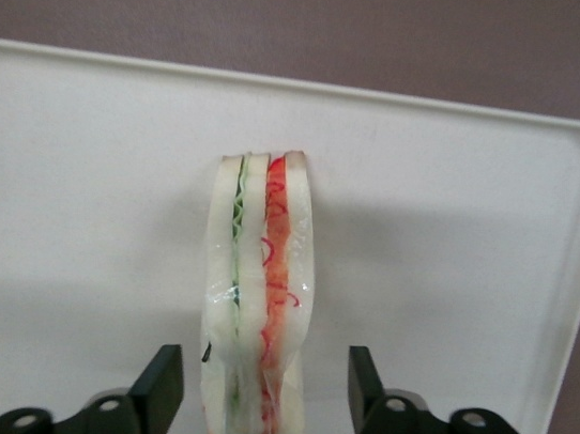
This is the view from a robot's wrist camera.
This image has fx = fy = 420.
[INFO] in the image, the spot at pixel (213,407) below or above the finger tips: below
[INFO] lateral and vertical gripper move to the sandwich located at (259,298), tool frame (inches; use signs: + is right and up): [-0.2, 0.9]
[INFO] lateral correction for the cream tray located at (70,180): left
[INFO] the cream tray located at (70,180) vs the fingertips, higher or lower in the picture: higher
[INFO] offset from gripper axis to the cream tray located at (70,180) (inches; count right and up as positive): [-4.4, 2.7]
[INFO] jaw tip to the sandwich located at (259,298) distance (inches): 1.0
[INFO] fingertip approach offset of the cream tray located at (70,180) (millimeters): 74
